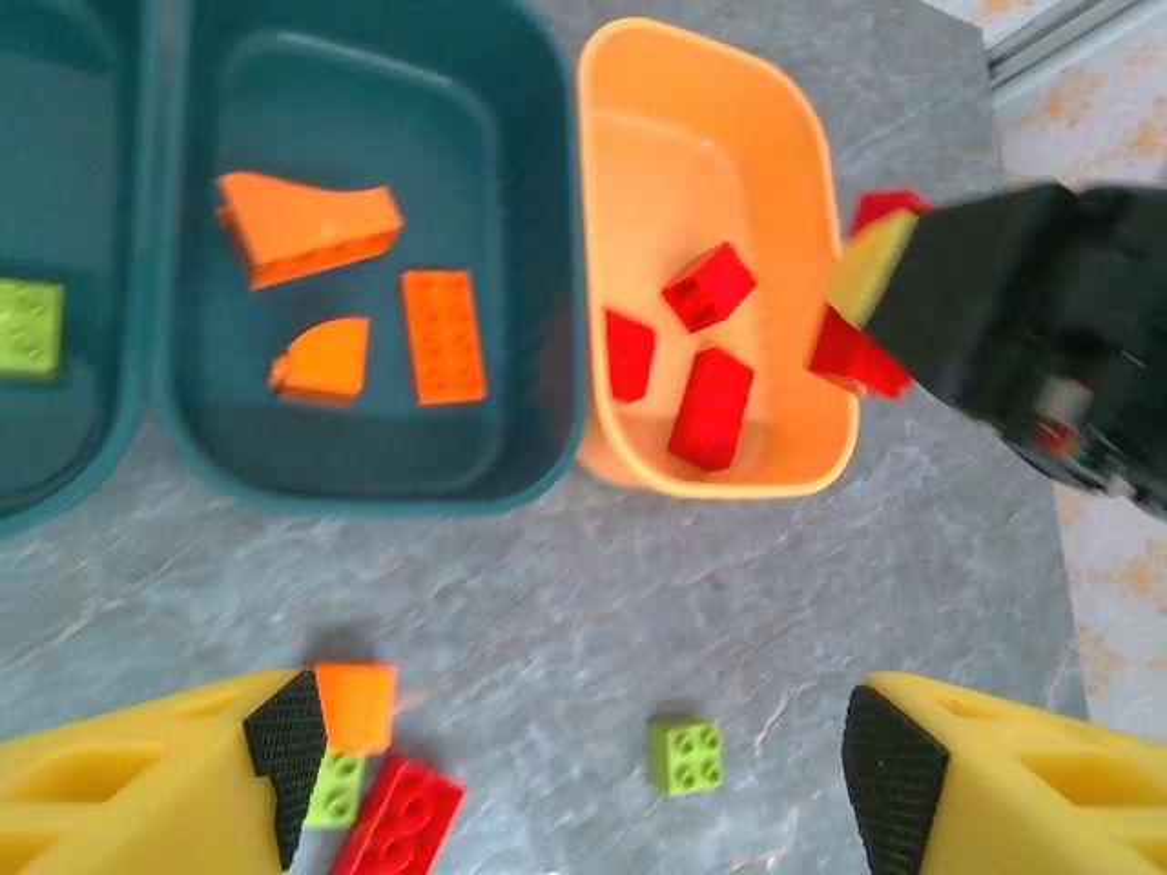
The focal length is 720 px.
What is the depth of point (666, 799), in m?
0.371
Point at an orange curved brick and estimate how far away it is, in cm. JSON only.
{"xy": [321, 365], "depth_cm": 29.1}
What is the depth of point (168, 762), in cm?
6.6
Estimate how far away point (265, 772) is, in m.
0.078
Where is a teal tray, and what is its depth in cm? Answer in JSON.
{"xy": [440, 101], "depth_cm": 37.1}
